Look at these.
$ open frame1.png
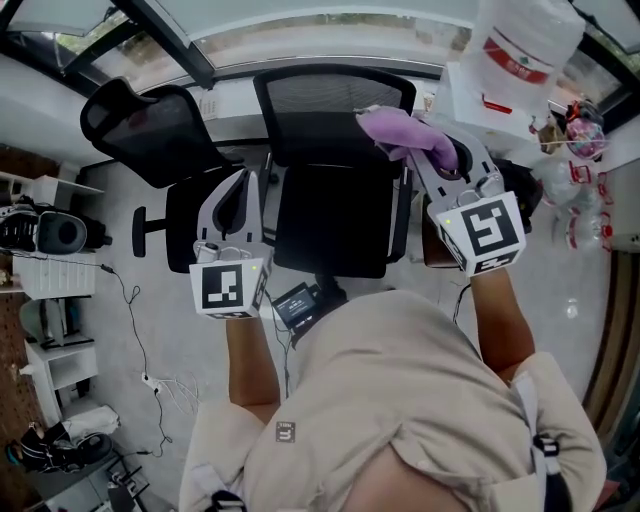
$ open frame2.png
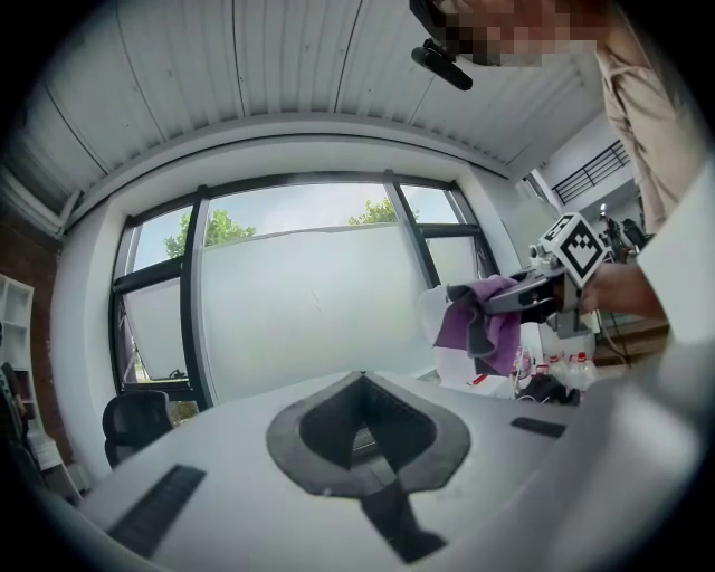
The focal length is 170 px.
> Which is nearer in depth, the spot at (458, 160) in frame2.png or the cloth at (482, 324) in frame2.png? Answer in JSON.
{"estimate": "cloth at (482, 324) in frame2.png"}
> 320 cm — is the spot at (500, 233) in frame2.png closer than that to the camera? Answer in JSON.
{"estimate": true}
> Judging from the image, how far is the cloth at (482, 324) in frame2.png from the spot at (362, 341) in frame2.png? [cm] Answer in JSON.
{"estimate_cm": 90.0}
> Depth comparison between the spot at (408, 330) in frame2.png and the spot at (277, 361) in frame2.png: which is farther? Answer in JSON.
{"estimate": "spot at (408, 330) in frame2.png"}
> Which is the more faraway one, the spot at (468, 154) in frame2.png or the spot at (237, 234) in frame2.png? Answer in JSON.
{"estimate": "spot at (468, 154) in frame2.png"}
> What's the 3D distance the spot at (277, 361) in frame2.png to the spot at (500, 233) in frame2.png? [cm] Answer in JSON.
{"estimate_cm": 218.4}
